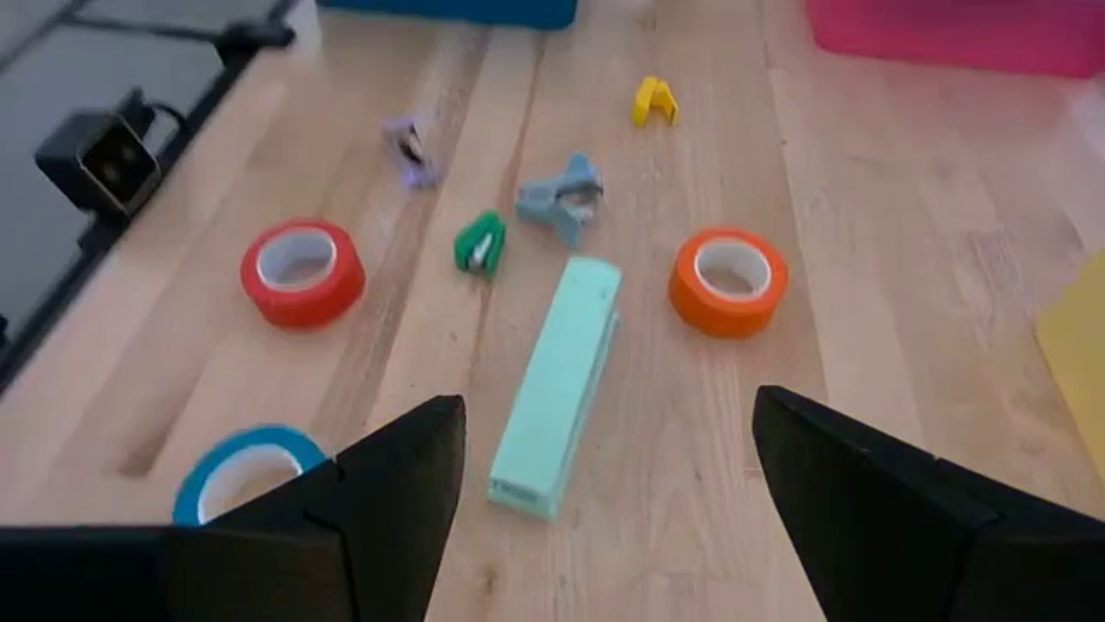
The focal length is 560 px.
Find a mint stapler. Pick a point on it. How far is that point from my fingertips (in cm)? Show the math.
Where the fingertips would meet: at (609, 409), depth ≈ 10.9 cm
Mint stapler: at (556, 389), depth ≈ 24.1 cm
Ahead = object depth - fingertip depth = 24.1 - 10.9 = 13.2 cm
Right of the fingertips ≈ -1.0 cm
Down from the fingertips ≈ 1.4 cm
Distance = √(ahead² + right² + down²) = √(13.2² + (-1.0)² + 1.4²) = 13.3 cm
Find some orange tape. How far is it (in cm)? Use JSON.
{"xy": [729, 282], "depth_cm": 33.2}
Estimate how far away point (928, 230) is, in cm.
36.5
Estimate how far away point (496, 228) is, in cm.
33.3
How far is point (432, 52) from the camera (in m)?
0.463
